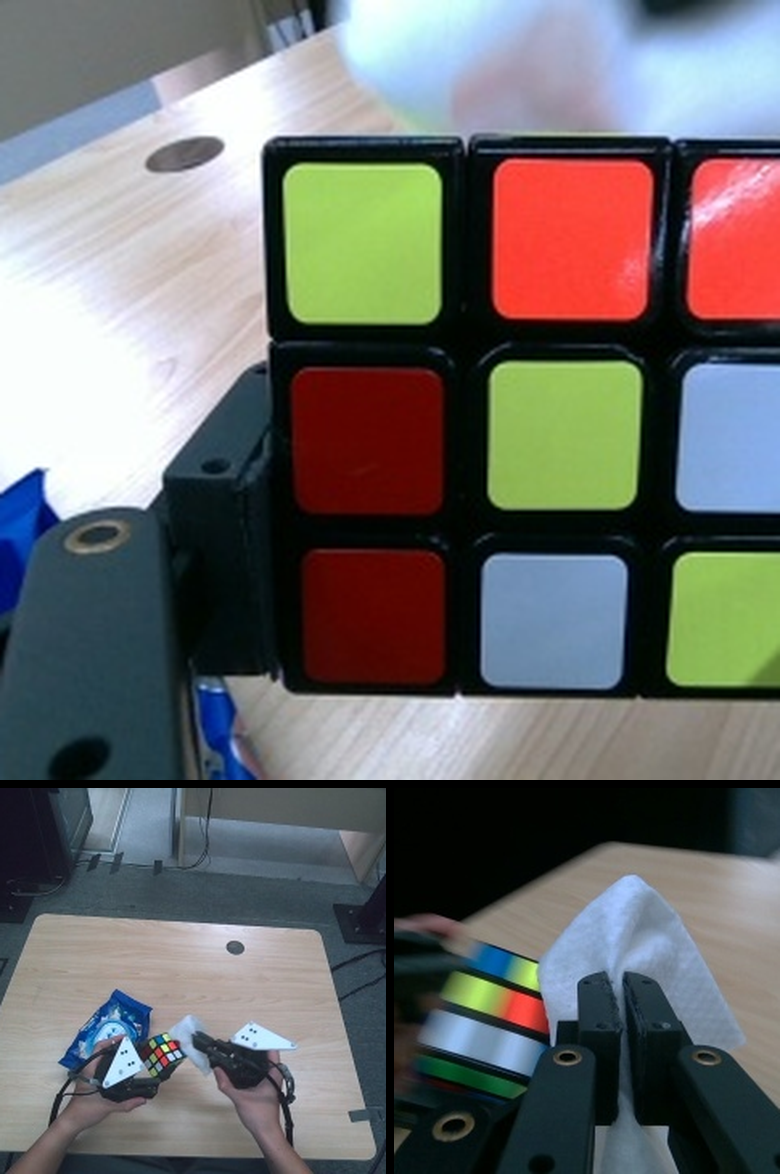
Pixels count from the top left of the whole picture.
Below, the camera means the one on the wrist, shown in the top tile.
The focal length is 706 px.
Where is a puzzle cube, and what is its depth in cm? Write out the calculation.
Position in the image: (564, 416)
Endpoints: (567, 137), (567, 693)
Size in the image = 693 − 137 = 556 px
Real size ≈ 6.3 cm
Distance = focal length × real size / size in the image = 706 × 6.3 / 556 = 8.0 cm
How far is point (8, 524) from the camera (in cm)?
17.8
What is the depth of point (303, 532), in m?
0.081
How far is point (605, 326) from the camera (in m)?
0.077
